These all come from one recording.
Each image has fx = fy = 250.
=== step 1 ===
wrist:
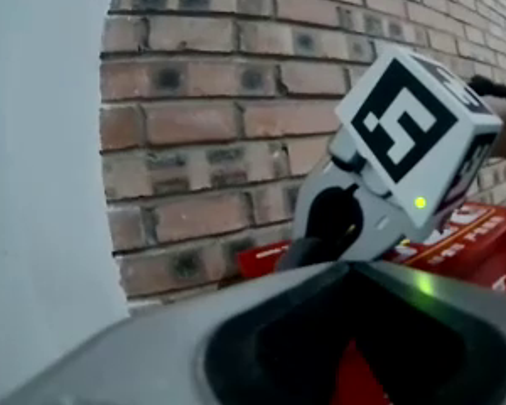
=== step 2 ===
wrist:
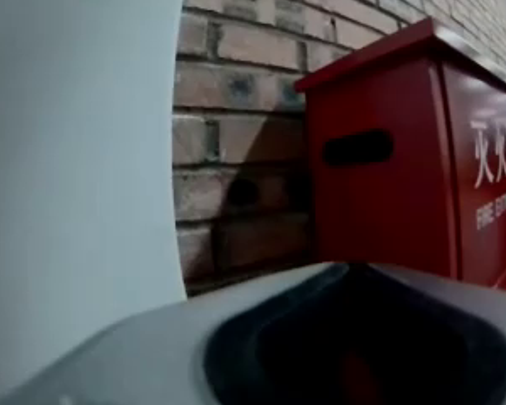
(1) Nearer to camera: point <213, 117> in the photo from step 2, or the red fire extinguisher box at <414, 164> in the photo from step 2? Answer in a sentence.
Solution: Depth-wise, of point <213, 117> in the photo from step 2 and the red fire extinguisher box at <414, 164> in the photo from step 2, the nearer is the red fire extinguisher box at <414, 164> in the photo from step 2.
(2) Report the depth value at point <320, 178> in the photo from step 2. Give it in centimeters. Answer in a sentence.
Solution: As far as I can tell, point <320, 178> in the photo from step 2 is 28.2 cm from the camera.
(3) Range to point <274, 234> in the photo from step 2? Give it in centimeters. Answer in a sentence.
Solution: Point <274, 234> in the photo from step 2 sits 31.6 cm from the camera.
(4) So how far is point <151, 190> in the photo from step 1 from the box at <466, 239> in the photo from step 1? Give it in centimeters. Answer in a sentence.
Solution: As the crow flies, point <151, 190> in the photo from step 1 to the box at <466, 239> in the photo from step 1 is 37.8 cm.
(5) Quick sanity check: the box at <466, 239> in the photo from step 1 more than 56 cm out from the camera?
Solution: no
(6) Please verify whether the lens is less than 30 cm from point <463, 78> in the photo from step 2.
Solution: yes
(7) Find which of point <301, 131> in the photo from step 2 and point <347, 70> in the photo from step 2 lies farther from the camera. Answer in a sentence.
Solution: Given point <301, 131> in the photo from step 2 and point <347, 70> in the photo from step 2, the farther one from the lens is point <301, 131> in the photo from step 2.
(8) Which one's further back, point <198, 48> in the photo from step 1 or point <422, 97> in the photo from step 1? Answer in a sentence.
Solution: Of the two, point <198, 48> in the photo from step 1 and point <422, 97> in the photo from step 1, the farther is point <198, 48> in the photo from step 1.
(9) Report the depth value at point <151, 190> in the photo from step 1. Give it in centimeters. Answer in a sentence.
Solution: The distance between the lens and point <151, 190> in the photo from step 1 is 32.7 cm.
